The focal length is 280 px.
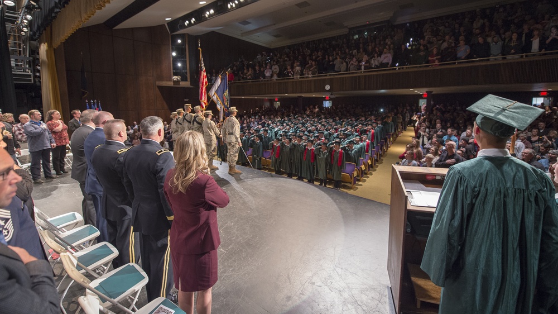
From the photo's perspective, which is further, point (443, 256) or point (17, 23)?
point (17, 23)

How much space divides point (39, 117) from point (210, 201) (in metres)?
5.58

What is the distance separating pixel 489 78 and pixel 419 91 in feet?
16.1

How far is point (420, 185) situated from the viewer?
2.21m

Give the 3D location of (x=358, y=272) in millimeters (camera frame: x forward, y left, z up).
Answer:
(2676, -767, -1112)

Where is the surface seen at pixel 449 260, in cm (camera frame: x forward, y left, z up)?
(139, -85, -52)

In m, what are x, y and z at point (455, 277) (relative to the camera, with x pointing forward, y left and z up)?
(1.44, -0.91, -0.62)

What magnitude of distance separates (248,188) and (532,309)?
4.14m

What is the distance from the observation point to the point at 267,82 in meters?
15.4

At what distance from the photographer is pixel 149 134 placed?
2.11 metres

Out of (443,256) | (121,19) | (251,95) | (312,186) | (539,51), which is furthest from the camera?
(251,95)

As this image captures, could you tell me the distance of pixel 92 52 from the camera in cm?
1170

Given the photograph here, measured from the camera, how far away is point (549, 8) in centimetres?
1053

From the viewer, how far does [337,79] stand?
12.9 meters

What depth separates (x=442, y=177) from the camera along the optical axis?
2.29 m

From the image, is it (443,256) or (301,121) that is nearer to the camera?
(443,256)

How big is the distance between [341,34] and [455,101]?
8.66 m

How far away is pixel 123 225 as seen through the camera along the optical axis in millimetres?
2486

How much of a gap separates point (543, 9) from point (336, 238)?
539 inches

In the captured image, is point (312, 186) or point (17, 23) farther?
point (17, 23)

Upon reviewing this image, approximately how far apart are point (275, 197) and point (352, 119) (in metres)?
9.32

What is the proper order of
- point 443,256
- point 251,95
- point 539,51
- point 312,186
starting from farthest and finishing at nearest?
point 251,95 > point 539,51 > point 312,186 > point 443,256

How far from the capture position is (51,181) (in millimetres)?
5516
